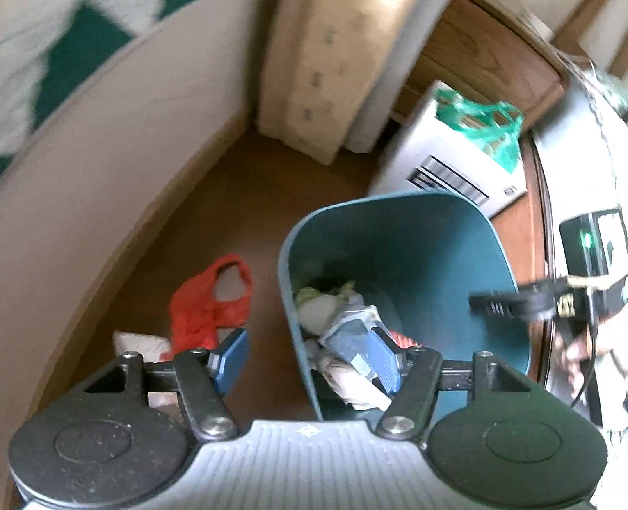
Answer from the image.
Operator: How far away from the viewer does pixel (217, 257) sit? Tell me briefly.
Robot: Pixel (217, 257) sits 49 cm from the camera.
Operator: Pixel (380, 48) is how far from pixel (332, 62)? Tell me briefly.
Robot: The vector from pixel (332, 62) to pixel (380, 48) has a length of 8 cm.
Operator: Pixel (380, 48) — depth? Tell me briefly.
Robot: Pixel (380, 48) sits 36 cm from the camera.
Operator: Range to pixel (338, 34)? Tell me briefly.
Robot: Relative to the camera, pixel (338, 34) sits at a depth of 35 cm.
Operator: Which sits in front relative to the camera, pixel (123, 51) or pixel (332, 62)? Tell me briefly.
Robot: Looking at pixel (123, 51) and pixel (332, 62), the camera sits closer to pixel (123, 51).
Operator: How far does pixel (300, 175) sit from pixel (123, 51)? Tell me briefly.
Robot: Measured point to point, pixel (123, 51) and pixel (300, 175) are 45 cm apart.
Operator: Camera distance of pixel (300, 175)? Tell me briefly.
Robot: Pixel (300, 175) appears at a camera distance of 61 cm.
